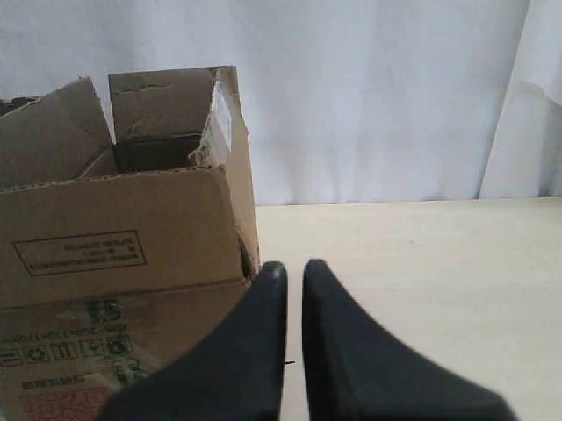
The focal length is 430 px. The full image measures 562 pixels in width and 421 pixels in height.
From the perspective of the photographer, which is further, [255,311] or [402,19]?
[402,19]

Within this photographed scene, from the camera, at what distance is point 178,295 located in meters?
0.21

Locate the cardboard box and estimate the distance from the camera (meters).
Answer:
(114,254), 0.191 meters

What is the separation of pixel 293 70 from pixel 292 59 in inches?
0.62

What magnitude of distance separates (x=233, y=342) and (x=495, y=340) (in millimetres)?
433

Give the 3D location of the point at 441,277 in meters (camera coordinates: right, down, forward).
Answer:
(0.195, 0.102, 0.526)

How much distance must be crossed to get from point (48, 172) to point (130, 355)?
141 mm

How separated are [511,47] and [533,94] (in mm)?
83

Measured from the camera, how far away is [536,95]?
2.151ft

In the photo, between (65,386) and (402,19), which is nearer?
(65,386)

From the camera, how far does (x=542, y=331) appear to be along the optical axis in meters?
0.44

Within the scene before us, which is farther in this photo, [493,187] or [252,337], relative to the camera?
[493,187]

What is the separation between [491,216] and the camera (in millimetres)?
682

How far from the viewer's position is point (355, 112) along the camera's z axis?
65.3cm

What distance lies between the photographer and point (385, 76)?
63.2 cm

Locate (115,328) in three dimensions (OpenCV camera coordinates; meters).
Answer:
(-0.081, 0.066, 0.214)

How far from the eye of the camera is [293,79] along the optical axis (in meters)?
0.63

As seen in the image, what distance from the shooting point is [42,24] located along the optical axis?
1.912 feet
